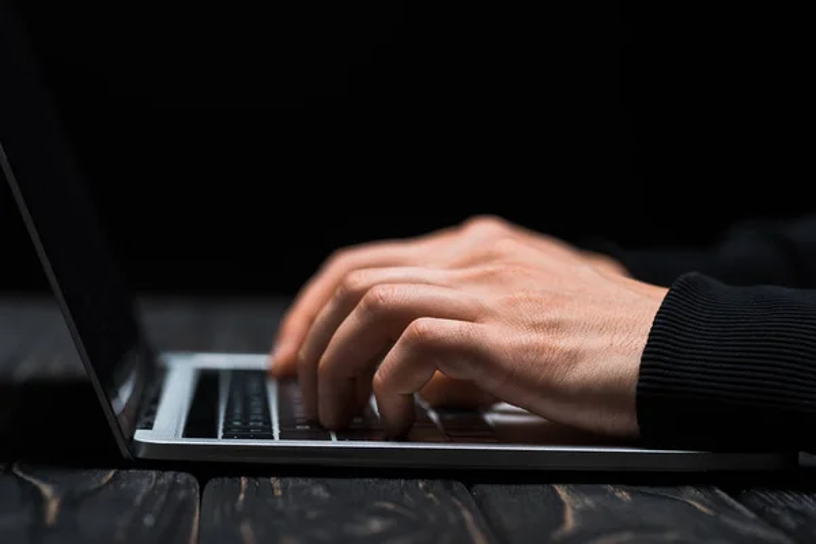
Question: What's the distance from my viewpoint to the keyboard key located at (303, 434) (cm)? Number only.
Answer: 53.6

Question: Quick check: how far is the laptop keyboard located at (293, 419) from the keyboard key located at (303, 434) (cm)? Number only.
Answer: 2.8

Question: depth of the laptop keyboard
Give it in cm. Number only.
Answer: 56.4

